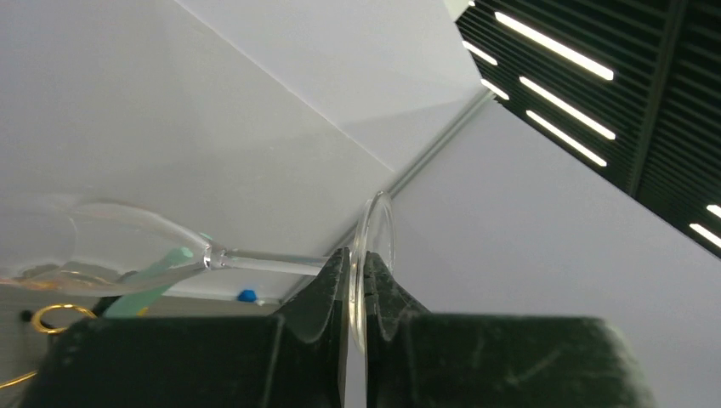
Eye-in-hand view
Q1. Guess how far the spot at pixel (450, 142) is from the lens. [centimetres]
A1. 108.2 cm.

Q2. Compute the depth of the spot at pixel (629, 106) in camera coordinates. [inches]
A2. Close to 100.4 in.

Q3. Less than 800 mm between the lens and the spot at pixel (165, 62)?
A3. Yes

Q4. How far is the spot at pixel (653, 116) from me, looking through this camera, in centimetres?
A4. Approximately 243.8 cm.

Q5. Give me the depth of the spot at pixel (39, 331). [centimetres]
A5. Around 63.2 cm.

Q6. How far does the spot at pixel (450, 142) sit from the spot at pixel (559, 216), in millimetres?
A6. Around 363 mm, point to point.

